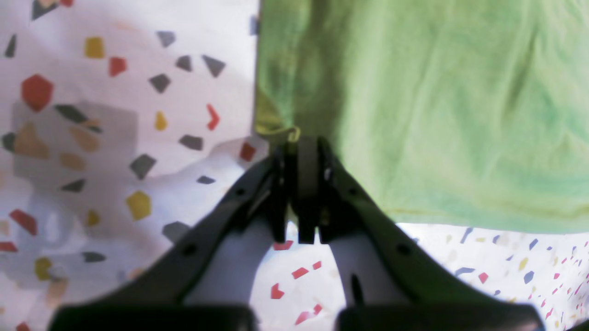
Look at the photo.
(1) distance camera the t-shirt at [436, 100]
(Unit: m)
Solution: 0.144 m
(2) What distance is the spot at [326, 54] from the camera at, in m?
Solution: 0.124 m
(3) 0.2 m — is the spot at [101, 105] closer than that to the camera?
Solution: Yes
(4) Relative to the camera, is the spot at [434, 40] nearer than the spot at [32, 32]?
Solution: No
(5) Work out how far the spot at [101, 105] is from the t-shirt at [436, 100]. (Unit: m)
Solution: 0.169 m
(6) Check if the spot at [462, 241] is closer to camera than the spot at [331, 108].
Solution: No
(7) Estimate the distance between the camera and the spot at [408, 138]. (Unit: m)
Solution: 0.145 m
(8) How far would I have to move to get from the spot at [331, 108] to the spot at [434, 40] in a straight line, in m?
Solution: 0.070 m
